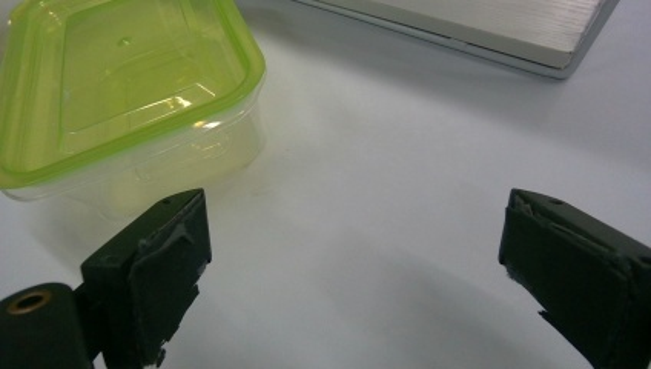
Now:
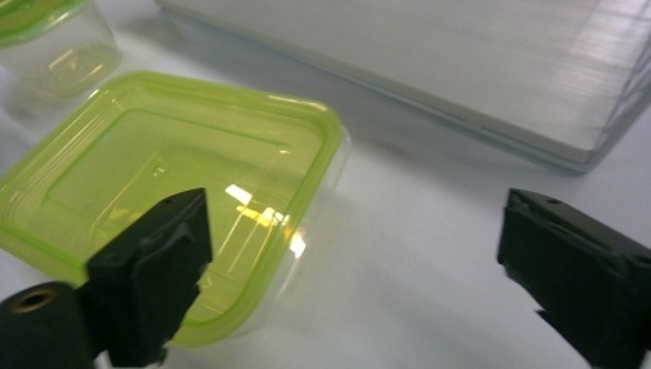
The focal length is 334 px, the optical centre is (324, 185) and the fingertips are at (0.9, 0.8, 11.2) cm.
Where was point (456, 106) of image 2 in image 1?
[441, 23]
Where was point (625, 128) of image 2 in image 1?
[604, 18]
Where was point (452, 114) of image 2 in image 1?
[436, 33]
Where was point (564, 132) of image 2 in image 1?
[544, 39]
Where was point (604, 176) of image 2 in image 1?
[583, 82]
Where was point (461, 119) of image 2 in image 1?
[445, 37]
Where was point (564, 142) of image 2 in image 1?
[545, 46]
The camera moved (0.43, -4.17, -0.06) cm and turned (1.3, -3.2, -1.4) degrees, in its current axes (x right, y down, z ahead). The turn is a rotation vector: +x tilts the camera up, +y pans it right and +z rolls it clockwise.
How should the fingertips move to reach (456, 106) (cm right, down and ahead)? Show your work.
Match in image 1: (441, 23)
Lens distortion: small
With the camera's turn undone = (441, 23) rotated by (-1.3, 3.2, 1.4) degrees = (465, 32)
Parallax in y = 32 − 106 = -74 px
Pixels from centre = 32 − 185 = -153 px
Depth = (focal length × move down − pixels from centre × move ahead) ÷ parallax = (334 × (-4.17) − (-153) × (-0.06)) ÷ (-74) = (-1392.78 − 9.18) ÷ (-74) = -1401.96 ÷ (-74) = 18.9 cm
Right of the camera = (x − centre x) × depth ÷ focal length = (456 − 324) × 18.9 ÷ 334 = 7.5 cm
Down from the camera = (y − centre y) × depth ÷ focal length = (106 − 185) × 18.9 ÷ 334 = -4.5 cm
Offset = (right, down, depth) − fingertips = (7.5, -4.5, 18.9) − (0.9, 0.8, 11.2) = (6.6, -5.3, 7.7) cm
Between the fingers? no
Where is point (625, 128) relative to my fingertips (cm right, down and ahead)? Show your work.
Match in image 1: (604, 18)
Lens distortion: small
With the camera's turn undone = (604, 18) rotated by (-1.3, 3.2, 1.4) degrees = (638, 27)
Parallax in y = 27 − 128 = -101 px
Pixels from centre = 27 − 185 = -158 px
Depth = (focal length × move down − pixels from centre × move ahead) ÷ parallax = (334 × (-4.17) − (-158) × (-0.06)) ÷ (-101) = (-1392.78 − 9.48) ÷ (-101) = -1402.26 ÷ (-101) = 13.9 cm
Right of the camera ≈ 12.7 cm
Down from the camera ≈ -2.4 cm
Offset = (right, down, depth) − fingertips = (12.7, -2.4, 13.9) − (0.9, 0.8, 11.2) = (11.8, -3.2, 2.7) cm
Between the fingers? no
